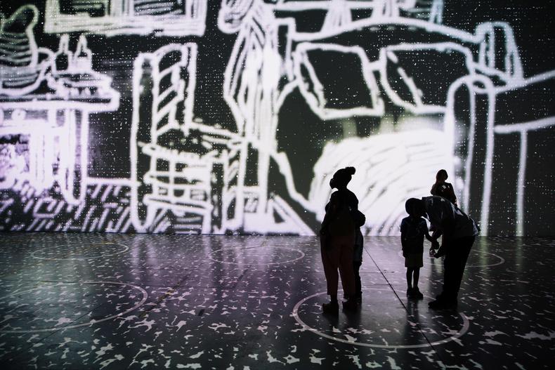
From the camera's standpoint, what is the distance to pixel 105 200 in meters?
6.81

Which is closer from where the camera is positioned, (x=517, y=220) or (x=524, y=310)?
(x=524, y=310)

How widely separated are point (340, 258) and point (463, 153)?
4657 mm

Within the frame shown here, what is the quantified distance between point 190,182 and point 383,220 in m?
3.48

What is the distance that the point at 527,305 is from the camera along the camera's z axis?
2.83m

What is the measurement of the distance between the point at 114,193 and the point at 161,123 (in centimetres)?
155

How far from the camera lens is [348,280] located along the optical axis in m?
2.69

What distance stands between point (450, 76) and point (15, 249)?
23.9ft

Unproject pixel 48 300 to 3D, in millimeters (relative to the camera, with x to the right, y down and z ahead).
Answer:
(-1833, 926, 2953)

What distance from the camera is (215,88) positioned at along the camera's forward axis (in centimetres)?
664

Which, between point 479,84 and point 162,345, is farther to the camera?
point 479,84

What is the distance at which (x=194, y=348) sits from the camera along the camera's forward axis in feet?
6.96

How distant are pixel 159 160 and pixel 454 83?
5339mm

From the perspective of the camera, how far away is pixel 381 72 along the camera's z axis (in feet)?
21.1

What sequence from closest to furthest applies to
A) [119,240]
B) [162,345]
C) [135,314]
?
[162,345] < [135,314] < [119,240]

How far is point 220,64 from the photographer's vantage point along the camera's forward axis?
664 cm

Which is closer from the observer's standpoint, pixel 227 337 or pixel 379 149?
pixel 227 337

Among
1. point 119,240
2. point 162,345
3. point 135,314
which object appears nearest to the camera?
point 162,345

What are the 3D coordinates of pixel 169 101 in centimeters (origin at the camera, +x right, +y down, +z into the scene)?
(-196, -152, 672)

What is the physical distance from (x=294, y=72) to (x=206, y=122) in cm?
178

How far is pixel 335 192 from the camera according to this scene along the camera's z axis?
2.62 metres

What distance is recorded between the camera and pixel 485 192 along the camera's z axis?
6270 mm

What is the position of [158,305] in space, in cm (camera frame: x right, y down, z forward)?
(-92, 93, 286)
